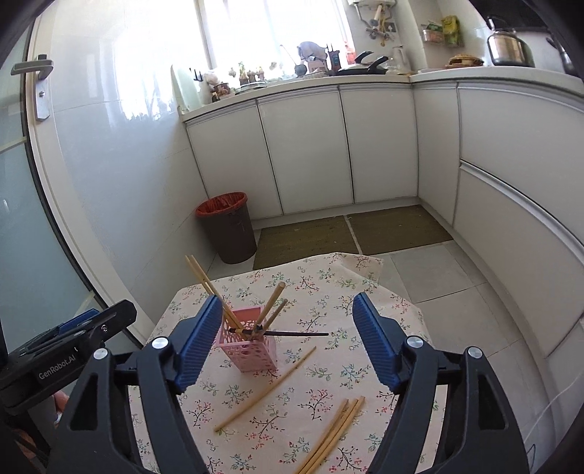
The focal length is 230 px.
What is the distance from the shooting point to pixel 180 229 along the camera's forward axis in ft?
2.975

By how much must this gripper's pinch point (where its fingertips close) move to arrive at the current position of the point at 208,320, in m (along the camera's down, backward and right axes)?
(0.001, 0.033, -0.039)

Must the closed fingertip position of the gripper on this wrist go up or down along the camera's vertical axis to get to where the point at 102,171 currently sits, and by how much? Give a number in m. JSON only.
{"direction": "up", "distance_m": 0.247}

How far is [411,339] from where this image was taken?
75 mm

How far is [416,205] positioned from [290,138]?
2.772 ft

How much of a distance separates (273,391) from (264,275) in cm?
29.7

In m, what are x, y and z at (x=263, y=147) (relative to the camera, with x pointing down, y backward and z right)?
(-0.467, -1.051, -0.124)

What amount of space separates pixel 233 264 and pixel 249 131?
0.670 metres

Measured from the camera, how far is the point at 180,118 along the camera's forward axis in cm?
93.7

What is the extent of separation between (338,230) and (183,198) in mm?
796

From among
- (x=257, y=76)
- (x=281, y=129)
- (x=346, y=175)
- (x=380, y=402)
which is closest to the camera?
(x=380, y=402)

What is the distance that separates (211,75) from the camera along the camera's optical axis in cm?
122.7

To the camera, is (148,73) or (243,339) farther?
(148,73)

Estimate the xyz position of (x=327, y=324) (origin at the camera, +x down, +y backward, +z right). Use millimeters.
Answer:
(161, -411, 75)

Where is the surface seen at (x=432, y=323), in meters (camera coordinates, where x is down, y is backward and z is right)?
(0.268, -0.589, 0.472)

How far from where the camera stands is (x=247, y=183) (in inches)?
45.68

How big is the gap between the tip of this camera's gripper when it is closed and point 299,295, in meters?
0.367

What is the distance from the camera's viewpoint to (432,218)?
41.85 inches

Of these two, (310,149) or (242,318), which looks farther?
(310,149)

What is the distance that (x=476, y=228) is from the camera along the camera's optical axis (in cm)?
64.6

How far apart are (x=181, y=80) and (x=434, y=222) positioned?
1.585 m

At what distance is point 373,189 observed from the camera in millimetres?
1153

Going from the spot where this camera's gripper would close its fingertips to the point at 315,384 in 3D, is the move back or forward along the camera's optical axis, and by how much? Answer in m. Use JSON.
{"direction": "forward", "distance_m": 0.182}

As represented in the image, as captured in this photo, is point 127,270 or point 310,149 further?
point 310,149

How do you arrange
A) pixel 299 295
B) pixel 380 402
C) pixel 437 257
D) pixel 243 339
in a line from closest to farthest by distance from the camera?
pixel 380 402, pixel 243 339, pixel 299 295, pixel 437 257

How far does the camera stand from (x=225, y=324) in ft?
1.133

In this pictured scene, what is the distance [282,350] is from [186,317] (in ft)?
0.879
